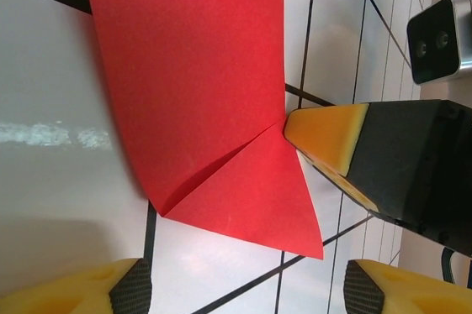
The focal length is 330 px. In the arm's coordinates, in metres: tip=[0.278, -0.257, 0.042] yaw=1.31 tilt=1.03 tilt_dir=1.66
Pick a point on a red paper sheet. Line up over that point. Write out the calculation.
Red paper sheet: at (188, 21)
Where the gripper would land: (162, 245)
Offset right in the picture ≈ 0.011 m
Offset up in the picture ≈ 0.073 m
Picture right, in the arm's axes = (cos(yaw), sin(yaw)) = (cos(1.31), sin(1.31)) = (0.258, 0.966)
Picture up, in the arm's axes = (-sin(yaw), cos(yaw)) = (-0.966, 0.258)
Move = offset right × picture right + offset up × picture up = 0.011 × (0.258, 0.966) + 0.073 × (-0.966, 0.258) = (-0.068, 0.029) m
Target = tip + move = (0.278, -0.257) + (-0.068, 0.029) = (0.210, -0.228) m
Length of the move = √((-0.068)² + 0.029²) = 0.074 m
Lined up already (within 0.02 m)? 0.074 ≥ 0.02, so no
